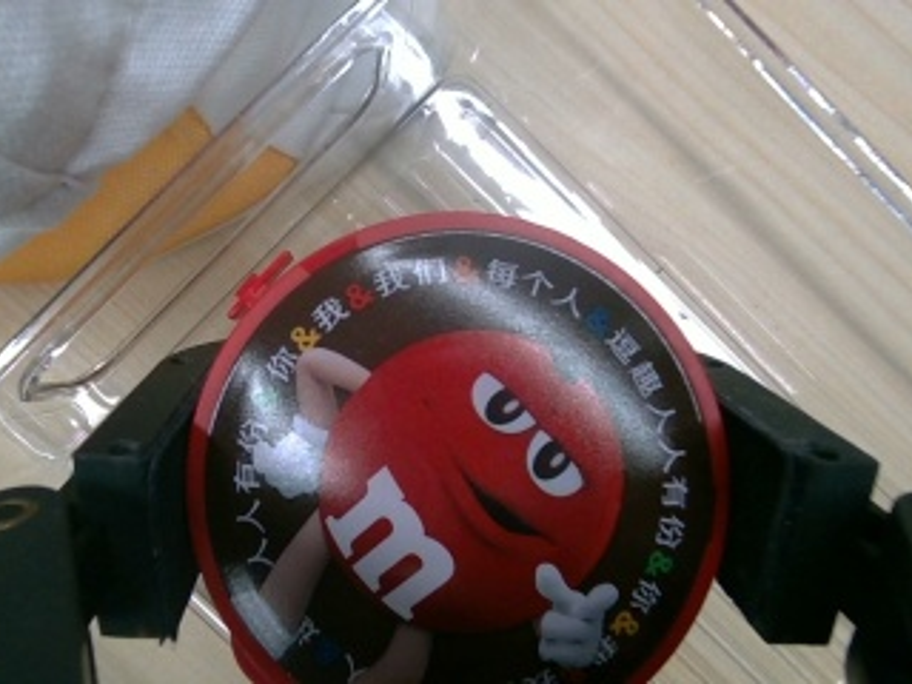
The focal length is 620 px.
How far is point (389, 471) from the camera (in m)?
0.068
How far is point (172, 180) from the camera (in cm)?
12.1
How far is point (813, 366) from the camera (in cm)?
17.5
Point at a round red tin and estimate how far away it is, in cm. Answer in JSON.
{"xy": [460, 451], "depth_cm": 6.7}
